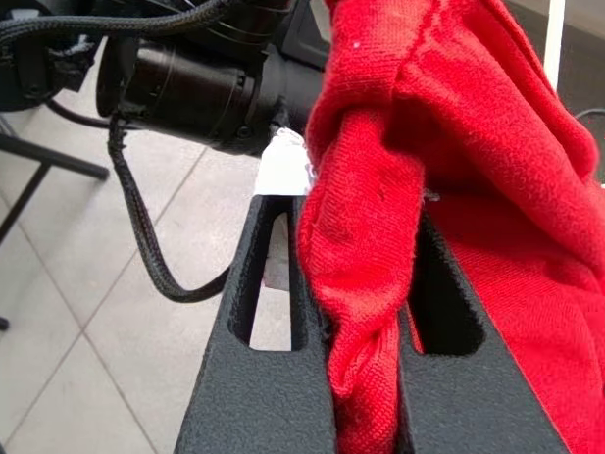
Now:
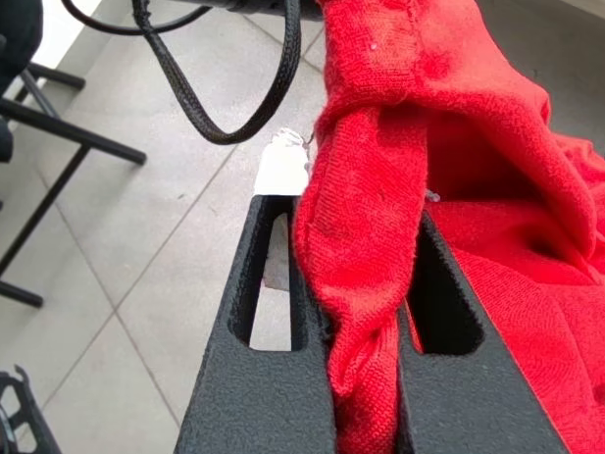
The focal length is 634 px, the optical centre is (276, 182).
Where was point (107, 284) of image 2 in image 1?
[73, 304]
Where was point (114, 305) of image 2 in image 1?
[81, 325]
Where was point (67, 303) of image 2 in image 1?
[33, 324]
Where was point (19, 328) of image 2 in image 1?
out of view
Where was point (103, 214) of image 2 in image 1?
[67, 232]
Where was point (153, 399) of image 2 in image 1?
[125, 420]
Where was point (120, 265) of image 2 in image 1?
[86, 283]
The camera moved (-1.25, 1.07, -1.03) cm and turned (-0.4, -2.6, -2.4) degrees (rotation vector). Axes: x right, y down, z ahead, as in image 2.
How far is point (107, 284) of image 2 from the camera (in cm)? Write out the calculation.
In image 1: (73, 304)
Lens distortion: small
Corrected for the turn = (73, 304) rotated by (0.4, 2.6, 2.4) degrees = (100, 290)
Shift in x = 100 − 107 = -7 px, too small to triangulate
Estimated depth ≈ 132.1 cm
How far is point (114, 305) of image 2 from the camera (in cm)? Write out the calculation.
In image 1: (81, 325)
Lens distortion: small
Corrected for the turn = (81, 325) rotated by (0.4, 2.6, 2.4) degrees = (107, 311)
Shift in x = 107 − 114 = -7 px, too small to triangulate
Estimated depth ≈ 128.6 cm
